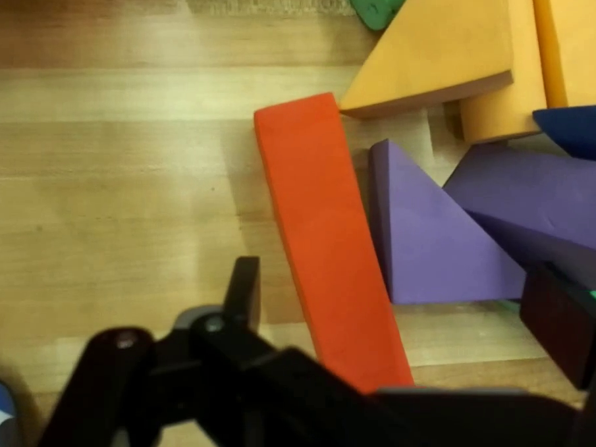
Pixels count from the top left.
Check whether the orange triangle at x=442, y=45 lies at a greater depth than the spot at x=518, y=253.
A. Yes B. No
B.
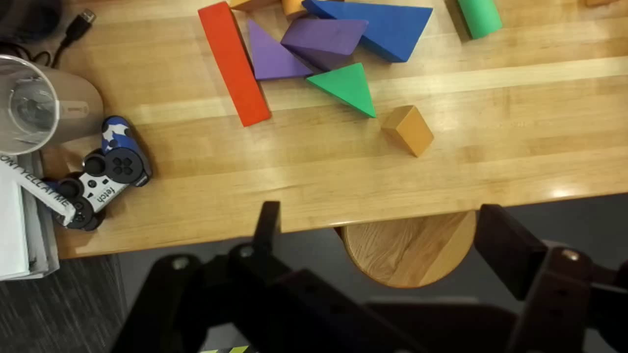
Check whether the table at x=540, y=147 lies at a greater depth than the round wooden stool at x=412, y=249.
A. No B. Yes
A.
